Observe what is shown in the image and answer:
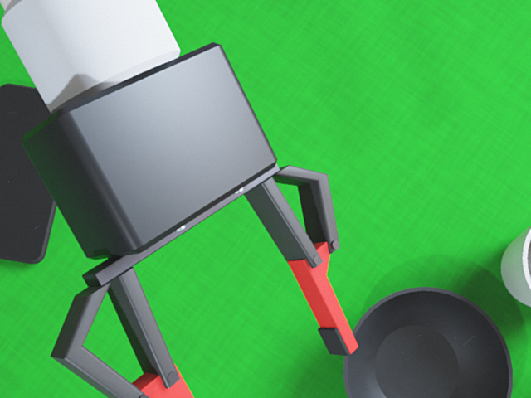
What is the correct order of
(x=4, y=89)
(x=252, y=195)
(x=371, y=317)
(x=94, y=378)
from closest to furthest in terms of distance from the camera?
(x=94, y=378)
(x=252, y=195)
(x=371, y=317)
(x=4, y=89)

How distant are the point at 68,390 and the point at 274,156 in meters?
0.326

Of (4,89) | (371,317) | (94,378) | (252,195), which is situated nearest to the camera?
(94,378)

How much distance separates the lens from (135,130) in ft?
0.811

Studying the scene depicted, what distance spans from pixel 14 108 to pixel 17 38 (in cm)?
31.5

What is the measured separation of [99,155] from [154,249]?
0.050m

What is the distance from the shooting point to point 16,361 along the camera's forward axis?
51.4cm

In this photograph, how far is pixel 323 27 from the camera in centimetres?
56.6

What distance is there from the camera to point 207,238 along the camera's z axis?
532 millimetres

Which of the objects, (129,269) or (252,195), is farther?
(252,195)

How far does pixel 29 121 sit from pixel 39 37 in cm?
31.9

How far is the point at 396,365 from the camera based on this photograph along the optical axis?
0.511 m

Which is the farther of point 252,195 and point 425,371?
point 425,371

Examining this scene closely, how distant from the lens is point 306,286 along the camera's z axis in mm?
323

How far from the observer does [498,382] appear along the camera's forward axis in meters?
0.484

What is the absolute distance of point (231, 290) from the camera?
1.721 ft

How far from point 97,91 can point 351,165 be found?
12.90 inches

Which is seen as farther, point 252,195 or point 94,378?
point 252,195

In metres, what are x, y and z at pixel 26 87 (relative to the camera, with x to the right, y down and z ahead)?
(-0.206, -0.096, 0.547)

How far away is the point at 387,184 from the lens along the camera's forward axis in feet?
1.775

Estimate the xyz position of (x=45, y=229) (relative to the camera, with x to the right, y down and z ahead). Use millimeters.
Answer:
(-182, 25, 525)

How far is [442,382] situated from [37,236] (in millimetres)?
350

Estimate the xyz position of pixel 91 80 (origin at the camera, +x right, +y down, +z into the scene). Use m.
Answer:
(-0.067, -0.046, 0.244)
